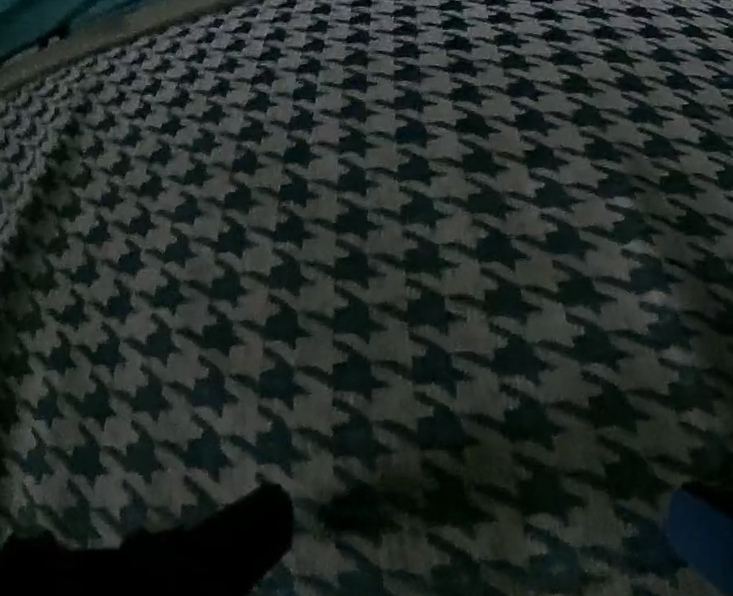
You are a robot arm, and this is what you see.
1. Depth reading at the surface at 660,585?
12.5 centimetres.
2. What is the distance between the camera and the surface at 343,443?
17.1 centimetres.
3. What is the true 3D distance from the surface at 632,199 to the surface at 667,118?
5.8 centimetres.
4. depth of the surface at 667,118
23.0 centimetres.
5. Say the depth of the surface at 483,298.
19.2 centimetres.
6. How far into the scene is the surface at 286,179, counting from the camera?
24.9 centimetres.
